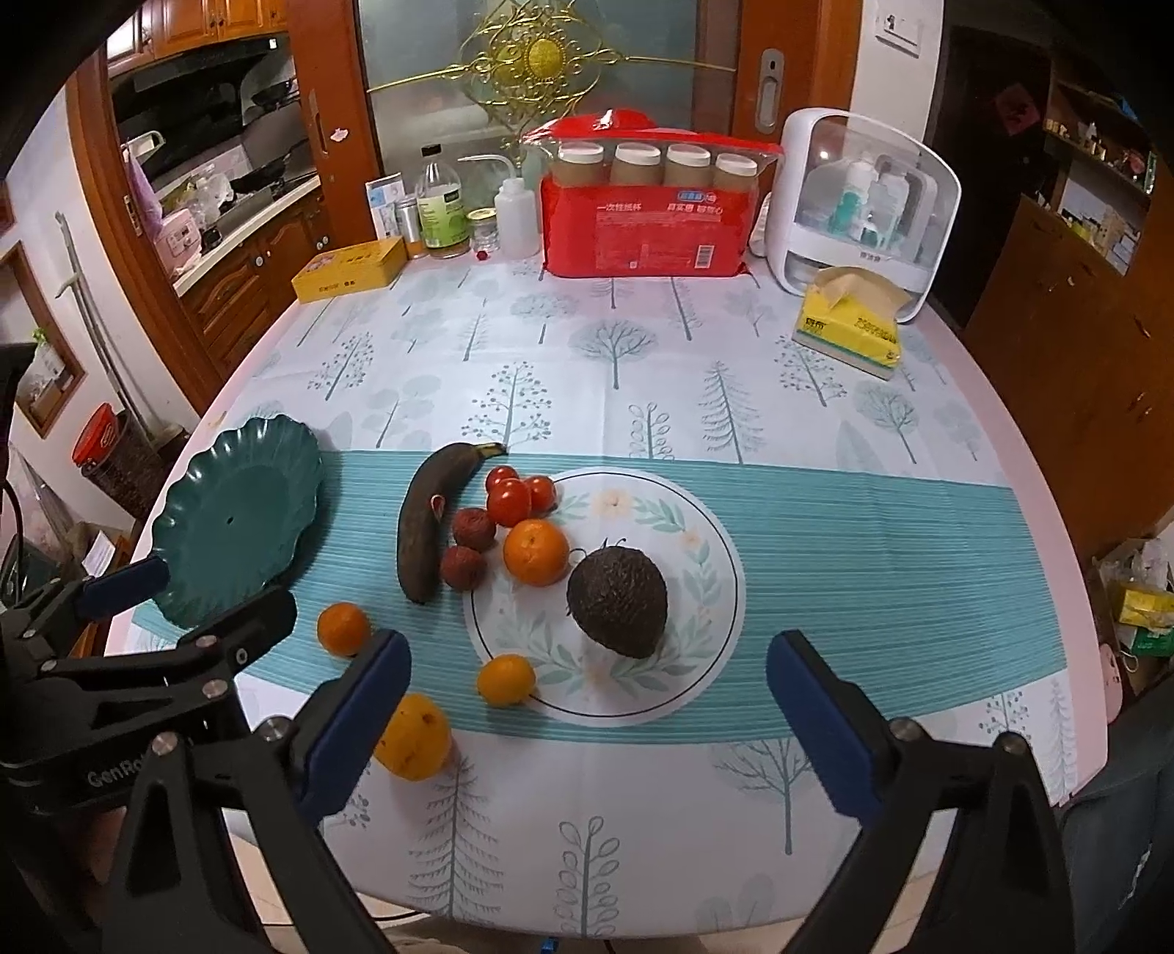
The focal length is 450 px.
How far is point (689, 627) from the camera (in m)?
0.29
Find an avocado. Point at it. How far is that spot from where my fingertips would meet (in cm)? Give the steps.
Where the fingertips would meet: at (592, 628), depth ≈ 12.9 cm
Avocado: at (617, 597), depth ≈ 25.2 cm
Ahead = object depth - fingertip depth = 25.2 - 12.9 = 12.3 cm
Right of the fingertips ≈ 1.5 cm
Down from the fingertips ≈ 1.6 cm
Straight-line distance = sqrt(ahead^2 + right^2 + down^2) = sqrt(12.3^2 + 1.5^2 + 1.6^2) = 12.5 cm
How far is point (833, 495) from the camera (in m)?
0.35
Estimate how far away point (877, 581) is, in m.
0.31
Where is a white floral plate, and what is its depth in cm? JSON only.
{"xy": [588, 684], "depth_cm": 27.4}
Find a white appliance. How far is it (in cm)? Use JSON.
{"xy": [862, 194], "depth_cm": 44.0}
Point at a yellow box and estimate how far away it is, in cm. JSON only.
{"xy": [365, 266], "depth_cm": 54.7}
